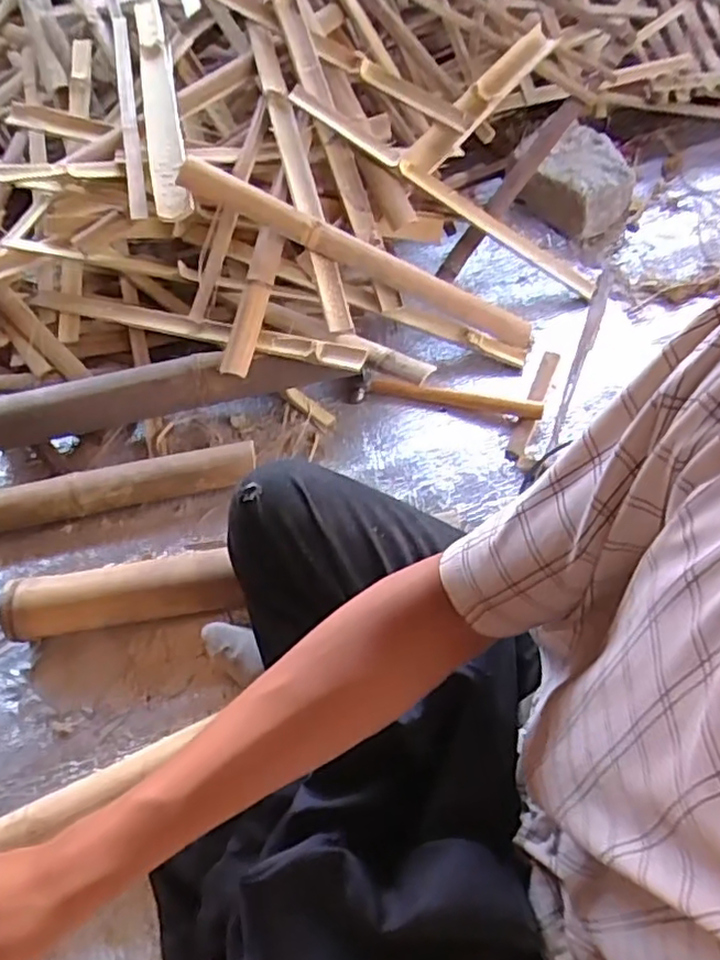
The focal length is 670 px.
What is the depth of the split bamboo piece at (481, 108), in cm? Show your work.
Endpoints: (544, 34), (413, 167)
Real size ~ 27.8 cm
Apparent size = sqrt((544 - 413)**2 + (167 - 34)**2) = 187 px
Depth = focal length * real size / apparent size = 670 * 27.8 / 187 = 99.6 cm
